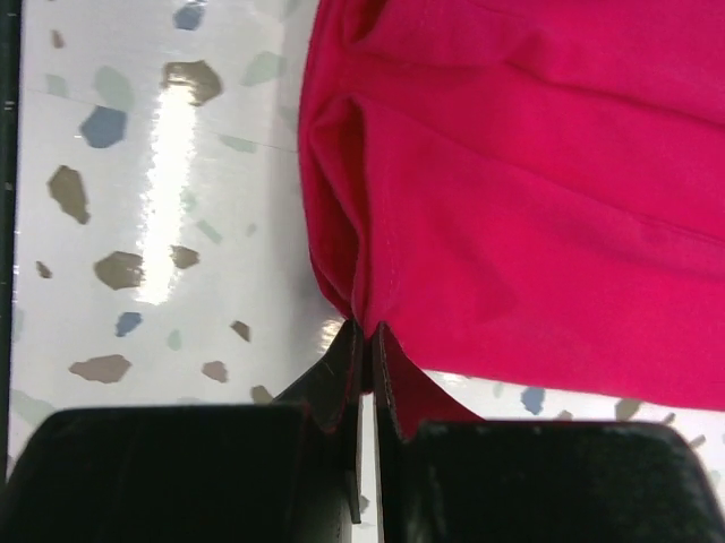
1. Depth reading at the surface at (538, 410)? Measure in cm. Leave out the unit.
21.6
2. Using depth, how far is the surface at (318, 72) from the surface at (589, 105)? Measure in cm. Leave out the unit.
10.5
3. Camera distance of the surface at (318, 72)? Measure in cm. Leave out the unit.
15.0
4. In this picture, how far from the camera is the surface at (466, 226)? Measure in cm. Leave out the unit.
17.5
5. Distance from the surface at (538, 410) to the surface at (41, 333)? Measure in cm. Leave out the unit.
21.4
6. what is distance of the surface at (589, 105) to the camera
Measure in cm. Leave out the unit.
17.2
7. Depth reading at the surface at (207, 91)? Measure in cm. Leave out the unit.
15.0
